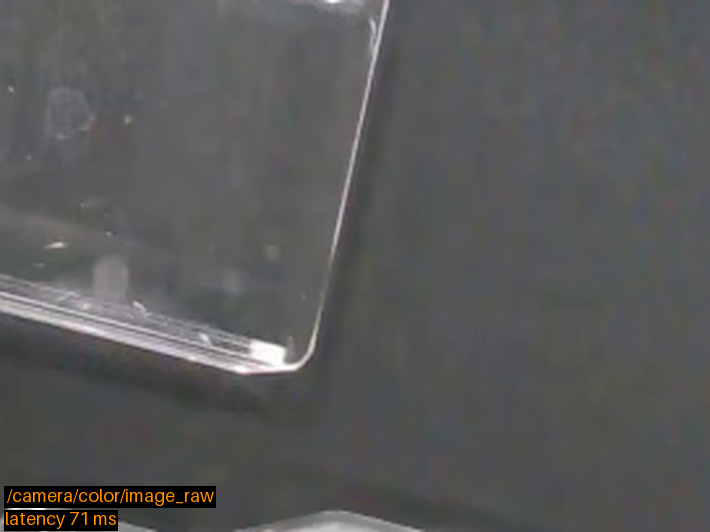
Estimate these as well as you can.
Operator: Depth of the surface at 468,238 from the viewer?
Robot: 34.9 cm
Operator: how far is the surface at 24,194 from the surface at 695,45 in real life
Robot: 16.1 cm
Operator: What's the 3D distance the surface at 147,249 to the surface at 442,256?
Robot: 6.4 cm
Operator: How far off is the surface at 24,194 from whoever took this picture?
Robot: 33.0 cm
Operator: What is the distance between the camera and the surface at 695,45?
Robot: 37.9 cm
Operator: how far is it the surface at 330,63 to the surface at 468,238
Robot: 5.0 cm
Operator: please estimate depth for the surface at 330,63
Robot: 35.6 cm
